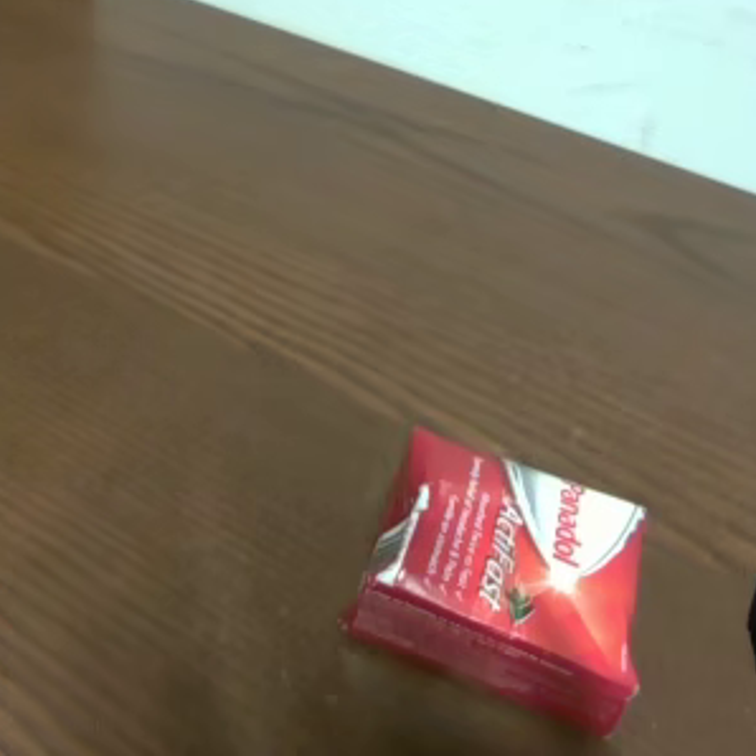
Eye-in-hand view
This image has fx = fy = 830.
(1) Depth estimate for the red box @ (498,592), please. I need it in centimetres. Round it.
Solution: It's 25cm away.
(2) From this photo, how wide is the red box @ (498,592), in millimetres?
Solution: I'd say 79mm.
